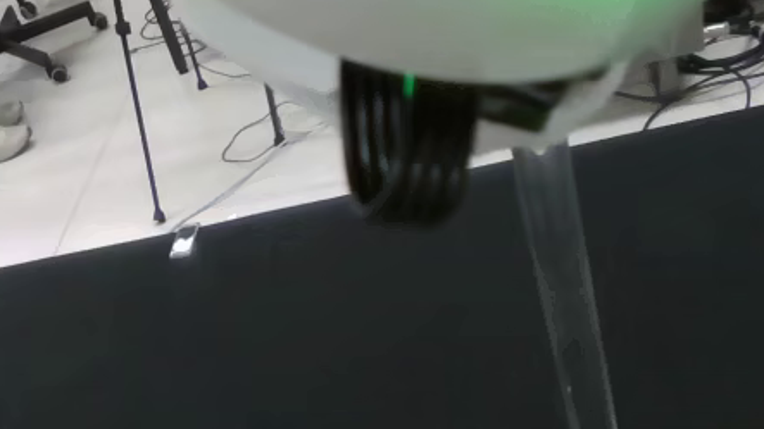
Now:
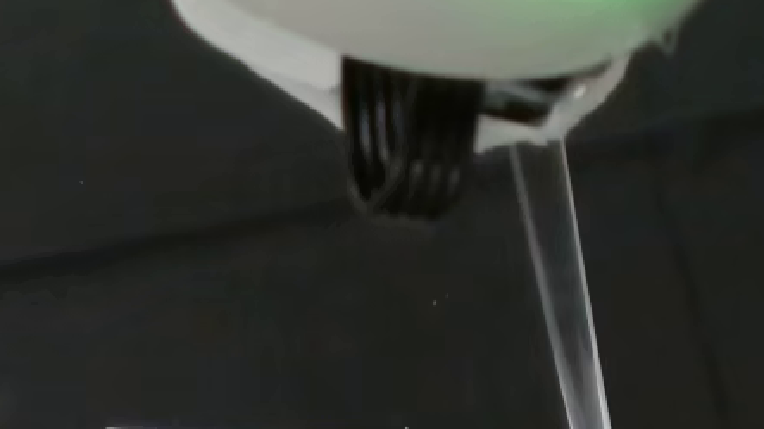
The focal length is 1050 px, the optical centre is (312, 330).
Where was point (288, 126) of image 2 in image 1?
[370, 414]
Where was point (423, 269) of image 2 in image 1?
out of view
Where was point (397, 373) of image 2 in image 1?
out of view
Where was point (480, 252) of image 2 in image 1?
out of view
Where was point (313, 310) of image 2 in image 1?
out of view
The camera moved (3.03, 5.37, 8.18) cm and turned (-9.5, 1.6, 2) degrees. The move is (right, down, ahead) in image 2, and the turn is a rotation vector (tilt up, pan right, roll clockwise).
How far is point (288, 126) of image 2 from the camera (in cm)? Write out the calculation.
Match in image 1: (370, 414)
Lens distortion: small
Corrected for the turn = (370, 414) rotated by (9.5, -1.6, -2) degrees = (340, 238)
Parallax in y = 238 - 126 = 112 px
Pixels from centre = 238 - 330 = -92 px
Depth = (focal length * move down - pixels from centre * move ahead) / parallax = (1050 * 5.37 - (-92) * 8.18) / 112 = (5638.5 - (-752.56)) / 112 = 6391.06 / 112 = 57.1 cm
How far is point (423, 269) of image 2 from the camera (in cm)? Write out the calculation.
Match in image 1: out of view, so can't triangulate
Depth by eye ≈ 47.3 cm
